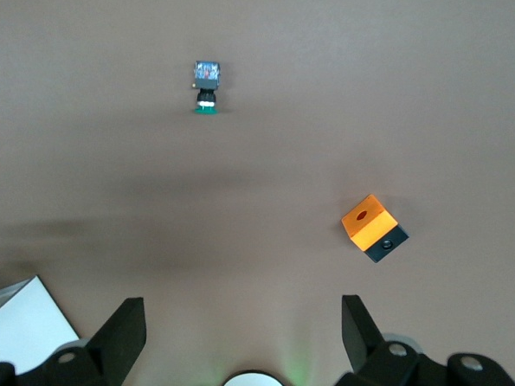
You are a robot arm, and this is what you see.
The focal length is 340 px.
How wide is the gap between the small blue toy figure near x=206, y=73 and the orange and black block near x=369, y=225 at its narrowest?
approximately 11.0 in
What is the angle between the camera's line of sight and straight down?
approximately 21 deg
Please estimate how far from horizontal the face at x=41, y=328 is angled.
approximately 85 deg
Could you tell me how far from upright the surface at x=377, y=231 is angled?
approximately 85 deg
